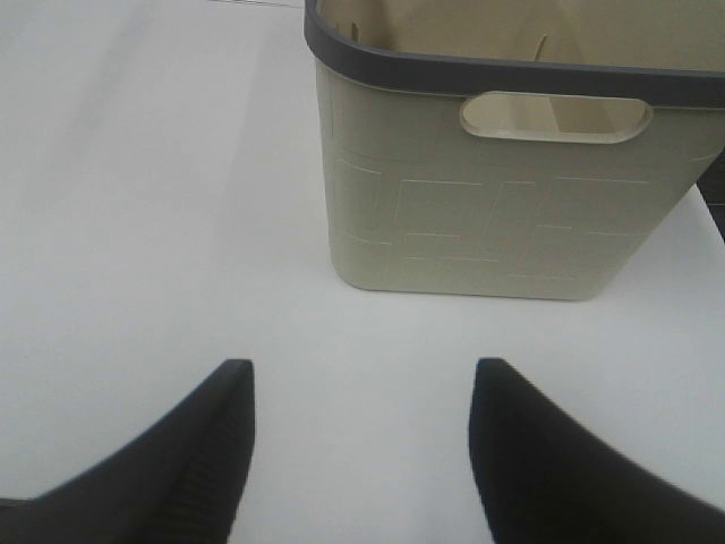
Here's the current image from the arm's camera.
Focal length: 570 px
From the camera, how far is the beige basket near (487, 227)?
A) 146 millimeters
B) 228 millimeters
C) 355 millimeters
C
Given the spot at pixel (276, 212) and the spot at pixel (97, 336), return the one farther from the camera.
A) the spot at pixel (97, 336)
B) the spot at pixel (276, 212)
B
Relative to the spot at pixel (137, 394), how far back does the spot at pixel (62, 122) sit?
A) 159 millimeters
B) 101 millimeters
A
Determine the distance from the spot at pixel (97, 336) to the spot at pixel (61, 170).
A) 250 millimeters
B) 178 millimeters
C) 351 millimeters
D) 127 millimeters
B
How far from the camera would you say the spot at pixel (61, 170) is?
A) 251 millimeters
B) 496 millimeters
B
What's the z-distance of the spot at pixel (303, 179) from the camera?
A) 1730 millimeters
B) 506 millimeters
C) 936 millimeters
B
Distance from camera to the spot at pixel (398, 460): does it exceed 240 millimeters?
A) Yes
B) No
A
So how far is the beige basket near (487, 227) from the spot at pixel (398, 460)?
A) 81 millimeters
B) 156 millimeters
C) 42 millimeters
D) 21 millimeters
B
